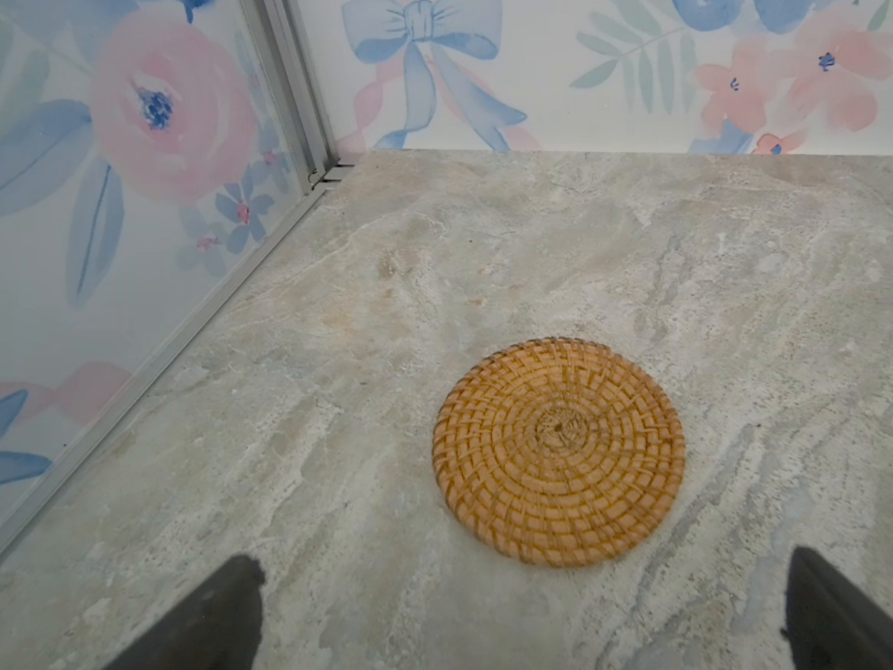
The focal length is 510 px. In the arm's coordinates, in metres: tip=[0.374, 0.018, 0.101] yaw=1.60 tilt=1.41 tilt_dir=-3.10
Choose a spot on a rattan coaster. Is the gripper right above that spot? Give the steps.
Rattan coaster: pixel (558, 433)
Going straight down, the gripper lands: below the picture
Gap right in the picture ≈ 0.012 m
Gap up in the picture ≈ 0.094 m
Picture right, in the arm's axes = (cos(yaw), sin(yaw)) = (cos(1.60), sin(1.60)) = (-0.029, 1.000)
Picture up, in the arm's axes = (-sin(yaw), cos(yaw)) = (-1.000, -0.029)
Move = gap right * picture right + gap up * picture up = 0.012 * (-0.029, 1.000) + 0.094 * (-1.000, -0.029) = (-0.094, 0.009) m
Target = tip + move = (0.374, 0.018) + (-0.094, 0.009) = (0.280, 0.027) m
Distance to move = sqrt((-0.094)^2 + 0.009^2) = 0.094 m
Lined up (within 0.02 m)? 0.094 >= 0.02, so no
